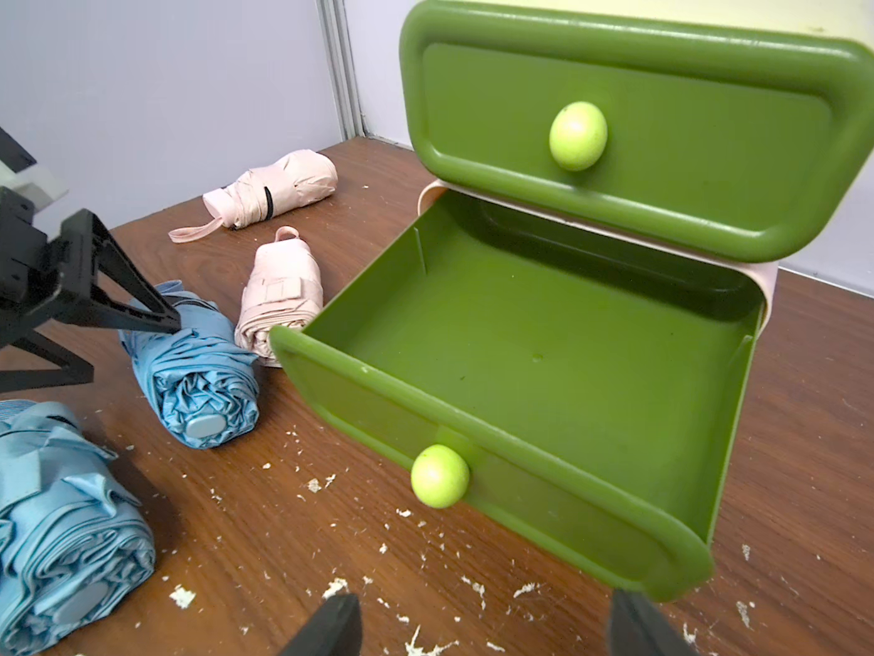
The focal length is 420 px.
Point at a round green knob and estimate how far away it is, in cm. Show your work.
Location: (579, 126)
Edges: (549, 136), (607, 136)
Size in pixels = 607 - 549 = 58 px
Actual size ~ 2.3 cm
Depth = focal length * actual size / size in pixels = 420 * 2.3 / 58 = 16.7 cm
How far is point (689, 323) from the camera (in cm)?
24.4
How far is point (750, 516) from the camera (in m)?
0.274
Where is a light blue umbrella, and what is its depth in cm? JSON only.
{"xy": [61, 534], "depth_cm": 21.1}
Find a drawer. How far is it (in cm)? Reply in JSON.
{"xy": [746, 116], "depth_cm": 14.4}
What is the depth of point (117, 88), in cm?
50.9
